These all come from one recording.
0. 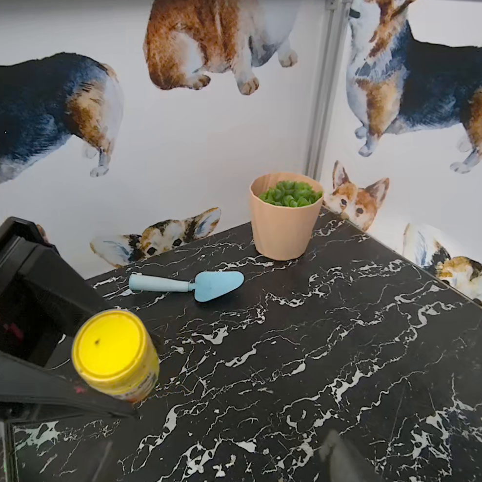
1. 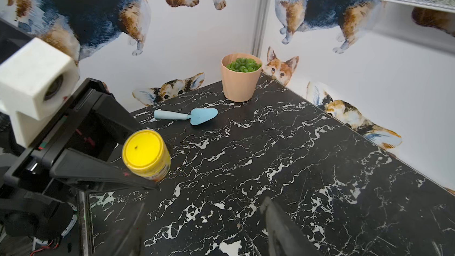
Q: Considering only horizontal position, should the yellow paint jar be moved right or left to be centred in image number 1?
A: right
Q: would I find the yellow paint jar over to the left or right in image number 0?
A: left
